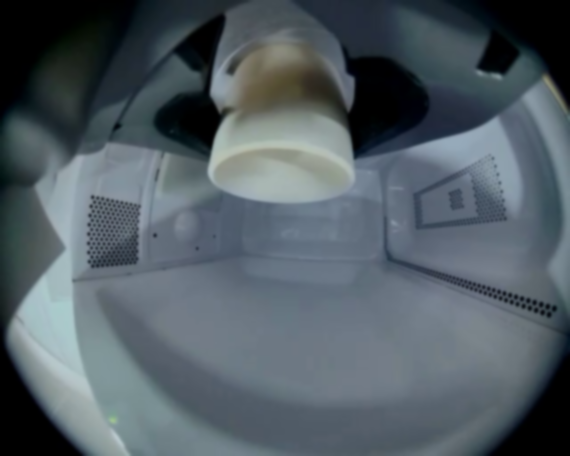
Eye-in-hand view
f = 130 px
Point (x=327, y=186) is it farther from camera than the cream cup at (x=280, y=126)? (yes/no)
Yes
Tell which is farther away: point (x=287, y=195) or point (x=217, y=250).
Point (x=217, y=250)
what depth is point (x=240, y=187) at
8.9 centimeters
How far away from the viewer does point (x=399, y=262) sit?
17.3 centimeters
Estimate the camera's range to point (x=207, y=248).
18.9 centimeters
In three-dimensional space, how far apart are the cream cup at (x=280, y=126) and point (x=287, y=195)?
5.3 centimeters
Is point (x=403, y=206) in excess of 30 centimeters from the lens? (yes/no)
No
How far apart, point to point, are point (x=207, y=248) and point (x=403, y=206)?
32.2 centimeters
